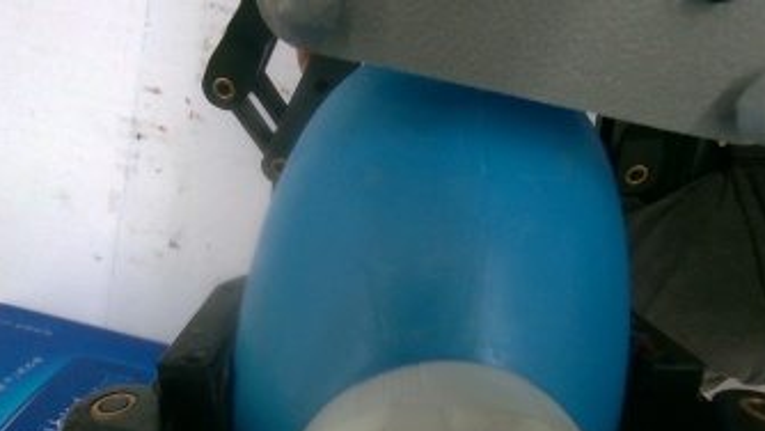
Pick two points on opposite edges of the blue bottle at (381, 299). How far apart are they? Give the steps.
Physical size ≈ 5.9 cm
Opposite edges: (246, 299), (626, 299)
Apparent size = 626 − 246 = 380 px
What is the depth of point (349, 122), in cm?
7.7
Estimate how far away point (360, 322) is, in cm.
6.8
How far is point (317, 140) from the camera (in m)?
0.079
